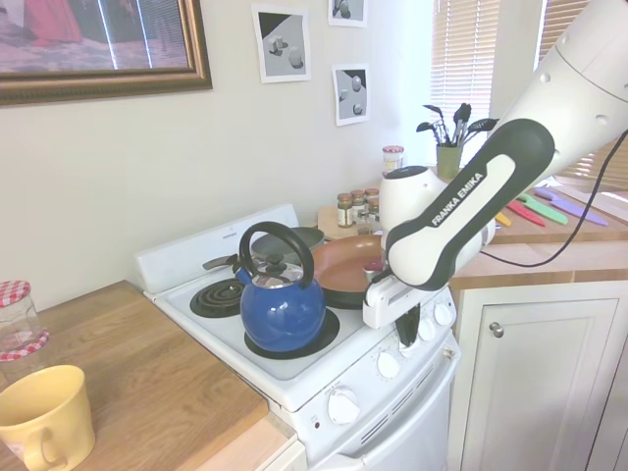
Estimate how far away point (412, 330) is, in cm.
73.1
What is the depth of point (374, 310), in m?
0.632
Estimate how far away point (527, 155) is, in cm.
37.7
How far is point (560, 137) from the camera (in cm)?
36.9
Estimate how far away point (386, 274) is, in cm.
63.7
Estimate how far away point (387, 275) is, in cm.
63.8
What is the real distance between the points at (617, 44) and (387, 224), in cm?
35.2
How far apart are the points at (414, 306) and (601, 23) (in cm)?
49.5
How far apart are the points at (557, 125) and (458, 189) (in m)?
0.109
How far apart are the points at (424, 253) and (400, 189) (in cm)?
13.4
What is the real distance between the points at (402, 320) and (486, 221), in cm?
33.1
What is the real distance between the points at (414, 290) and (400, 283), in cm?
4.9
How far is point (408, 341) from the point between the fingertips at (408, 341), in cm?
2.0
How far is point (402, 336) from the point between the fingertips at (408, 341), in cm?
2.4
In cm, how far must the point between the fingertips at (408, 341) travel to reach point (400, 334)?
2.7
